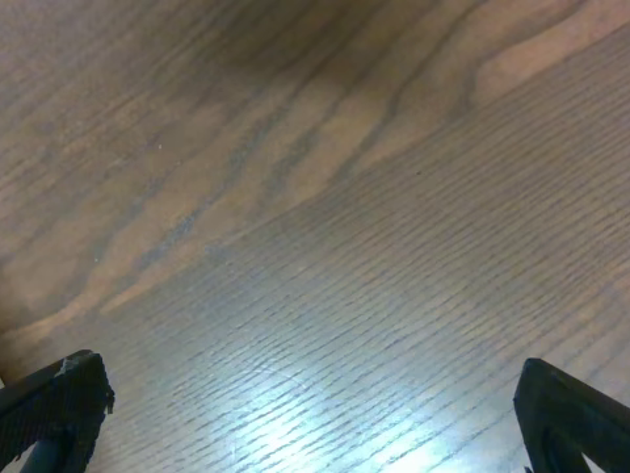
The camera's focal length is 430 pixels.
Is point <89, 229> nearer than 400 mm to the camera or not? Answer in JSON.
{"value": true}

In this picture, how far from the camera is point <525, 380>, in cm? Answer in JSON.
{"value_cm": 9.3}

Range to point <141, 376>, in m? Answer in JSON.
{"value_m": 0.229}

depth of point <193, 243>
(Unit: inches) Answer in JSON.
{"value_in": 8.7}

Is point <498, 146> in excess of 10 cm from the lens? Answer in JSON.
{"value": true}

